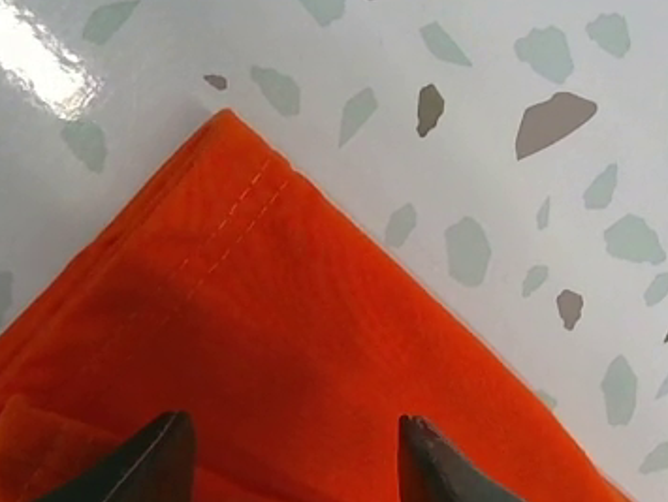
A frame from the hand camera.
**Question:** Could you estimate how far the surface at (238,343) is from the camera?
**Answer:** 164 millimetres.

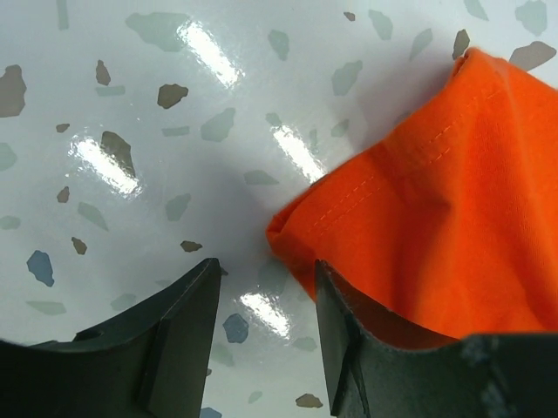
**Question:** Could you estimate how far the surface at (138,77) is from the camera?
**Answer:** 129 millimetres.

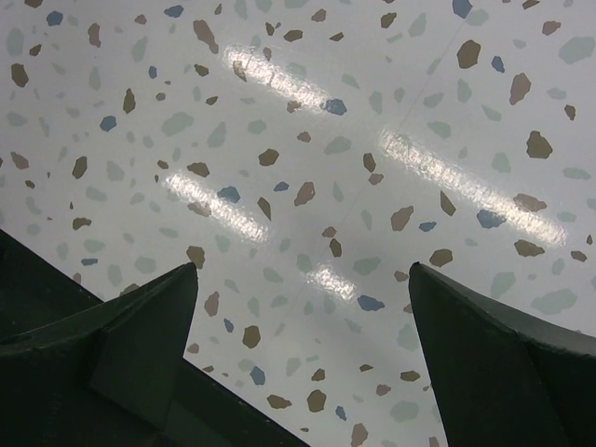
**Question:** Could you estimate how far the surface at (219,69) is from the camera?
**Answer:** 279 millimetres.

